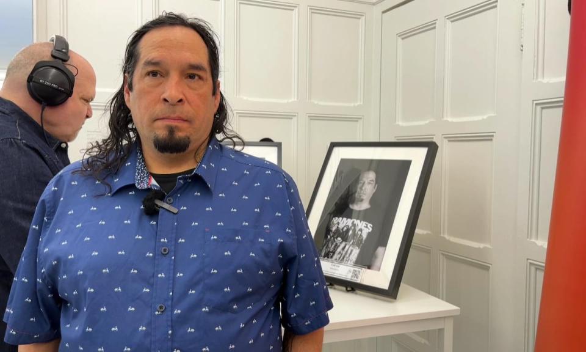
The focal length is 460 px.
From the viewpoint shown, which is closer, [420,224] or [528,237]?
[528,237]

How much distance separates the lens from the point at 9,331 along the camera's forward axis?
3.19 ft

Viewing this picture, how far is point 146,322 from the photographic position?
897mm

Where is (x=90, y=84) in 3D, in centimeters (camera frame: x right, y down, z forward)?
(-67, -30, 149)

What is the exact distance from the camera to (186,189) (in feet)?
3.26

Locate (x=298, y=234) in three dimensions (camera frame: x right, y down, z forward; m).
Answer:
(0.01, 0.13, 1.04)

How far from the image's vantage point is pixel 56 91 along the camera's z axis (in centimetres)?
132

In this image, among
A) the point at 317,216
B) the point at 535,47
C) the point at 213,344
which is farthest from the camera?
the point at 317,216

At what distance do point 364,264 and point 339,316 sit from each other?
28 cm

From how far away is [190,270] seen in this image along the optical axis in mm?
926

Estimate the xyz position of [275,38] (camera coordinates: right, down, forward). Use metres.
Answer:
(-0.09, -0.69, 2.30)

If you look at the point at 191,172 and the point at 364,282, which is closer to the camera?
the point at 191,172

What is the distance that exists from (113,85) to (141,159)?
1169 mm

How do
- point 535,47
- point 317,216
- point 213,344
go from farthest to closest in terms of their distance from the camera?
point 317,216 > point 535,47 > point 213,344

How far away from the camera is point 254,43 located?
2268 mm

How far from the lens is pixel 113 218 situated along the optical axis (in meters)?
0.96

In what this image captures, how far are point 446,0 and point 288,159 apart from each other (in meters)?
1.04

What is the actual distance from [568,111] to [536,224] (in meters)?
0.56

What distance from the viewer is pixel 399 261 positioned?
159 cm

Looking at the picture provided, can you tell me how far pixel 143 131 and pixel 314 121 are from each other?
1465 millimetres

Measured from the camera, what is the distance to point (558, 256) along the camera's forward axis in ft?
3.82

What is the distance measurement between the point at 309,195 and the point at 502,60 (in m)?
1.12

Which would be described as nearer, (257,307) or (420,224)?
(257,307)
